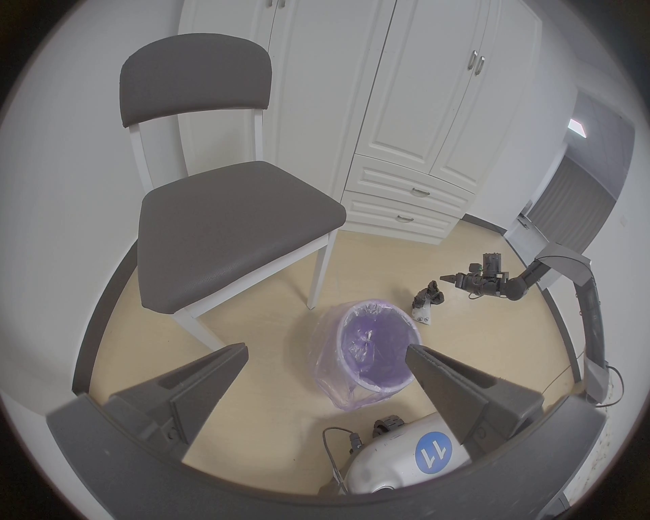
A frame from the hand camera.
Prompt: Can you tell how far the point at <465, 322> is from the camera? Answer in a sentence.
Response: The point at <465, 322> sits about 74.0 cm away.

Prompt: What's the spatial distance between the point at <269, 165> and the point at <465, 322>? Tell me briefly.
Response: Roughly 111.9 cm.

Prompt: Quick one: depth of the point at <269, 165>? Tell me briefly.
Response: Close to 45.6 cm.

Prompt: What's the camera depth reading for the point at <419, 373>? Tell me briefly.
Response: Close to 7.2 cm.

